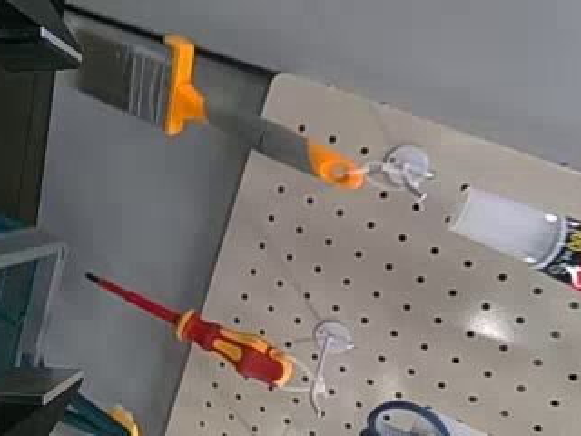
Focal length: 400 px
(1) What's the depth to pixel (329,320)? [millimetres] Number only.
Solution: 376
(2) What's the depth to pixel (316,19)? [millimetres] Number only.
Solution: 350
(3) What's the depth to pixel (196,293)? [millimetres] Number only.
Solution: 446
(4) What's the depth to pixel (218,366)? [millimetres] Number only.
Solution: 421
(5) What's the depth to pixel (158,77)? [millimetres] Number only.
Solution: 266
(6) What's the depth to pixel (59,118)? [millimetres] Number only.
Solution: 446
